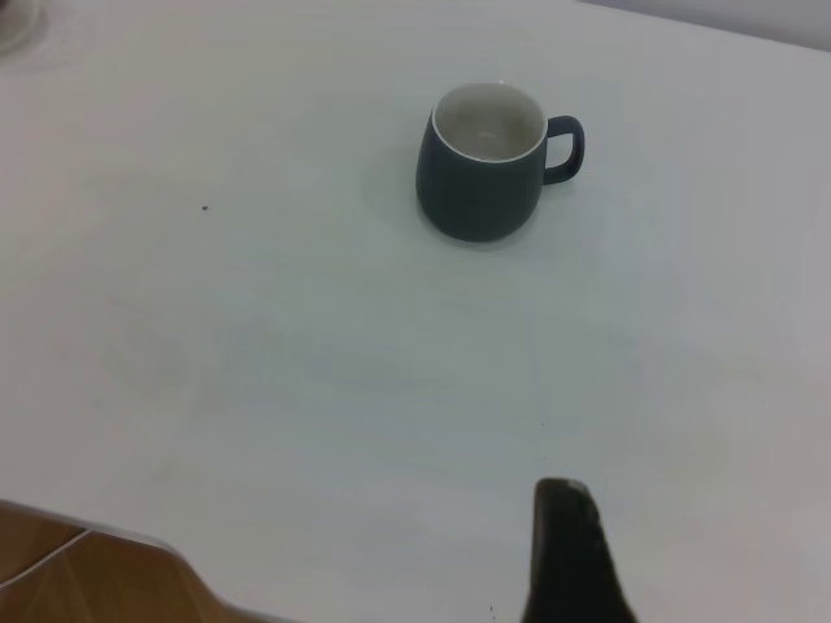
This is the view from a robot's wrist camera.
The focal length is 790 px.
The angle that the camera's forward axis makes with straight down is 31°.
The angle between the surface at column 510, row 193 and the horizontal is 86°.
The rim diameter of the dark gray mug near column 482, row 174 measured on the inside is 8 centimeters.
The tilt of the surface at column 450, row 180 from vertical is 4°.
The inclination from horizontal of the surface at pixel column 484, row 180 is 87°.
